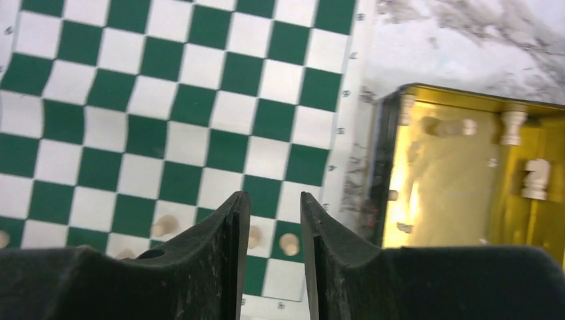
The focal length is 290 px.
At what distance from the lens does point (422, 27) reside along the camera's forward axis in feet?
0.906

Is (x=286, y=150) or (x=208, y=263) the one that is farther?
(x=286, y=150)

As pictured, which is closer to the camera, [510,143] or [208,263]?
[208,263]

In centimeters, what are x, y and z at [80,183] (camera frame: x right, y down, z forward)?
(-18.5, 2.0, 26.0)

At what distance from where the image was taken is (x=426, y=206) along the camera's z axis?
0.908 feet

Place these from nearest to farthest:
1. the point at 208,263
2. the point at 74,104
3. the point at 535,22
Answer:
the point at 208,263, the point at 74,104, the point at 535,22

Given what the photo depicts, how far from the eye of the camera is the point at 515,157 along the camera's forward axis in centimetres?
28.1

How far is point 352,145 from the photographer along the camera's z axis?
267 millimetres

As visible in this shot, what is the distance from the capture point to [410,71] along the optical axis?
0.276 metres

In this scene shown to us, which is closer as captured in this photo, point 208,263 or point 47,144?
point 208,263

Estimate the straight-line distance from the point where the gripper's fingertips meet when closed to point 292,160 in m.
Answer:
0.122

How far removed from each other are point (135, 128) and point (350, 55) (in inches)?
8.24

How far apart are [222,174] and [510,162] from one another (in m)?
0.279

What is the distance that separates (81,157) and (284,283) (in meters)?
0.220

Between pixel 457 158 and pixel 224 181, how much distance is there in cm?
22.4

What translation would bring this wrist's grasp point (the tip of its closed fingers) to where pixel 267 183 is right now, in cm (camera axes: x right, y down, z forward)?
(-1.0, 0.2, 12.0)

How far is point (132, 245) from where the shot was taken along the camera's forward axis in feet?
0.865

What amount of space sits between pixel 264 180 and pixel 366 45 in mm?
160

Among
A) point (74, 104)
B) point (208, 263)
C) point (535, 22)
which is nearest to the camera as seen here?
point (208, 263)

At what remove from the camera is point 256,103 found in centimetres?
26.7

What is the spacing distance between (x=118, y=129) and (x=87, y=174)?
0.050 m

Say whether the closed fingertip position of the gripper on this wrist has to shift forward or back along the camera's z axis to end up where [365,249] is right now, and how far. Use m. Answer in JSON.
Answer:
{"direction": "back", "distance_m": 0.076}

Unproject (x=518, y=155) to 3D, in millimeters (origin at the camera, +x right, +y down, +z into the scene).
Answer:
(230, -6, 281)

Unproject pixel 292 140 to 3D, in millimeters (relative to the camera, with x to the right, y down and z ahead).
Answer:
(7, -20, 267)

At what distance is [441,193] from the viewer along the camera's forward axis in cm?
27.7

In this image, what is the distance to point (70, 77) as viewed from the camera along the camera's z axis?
25.7 centimetres

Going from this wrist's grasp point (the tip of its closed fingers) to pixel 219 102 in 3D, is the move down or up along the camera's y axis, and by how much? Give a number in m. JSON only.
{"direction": "up", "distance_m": 0.073}
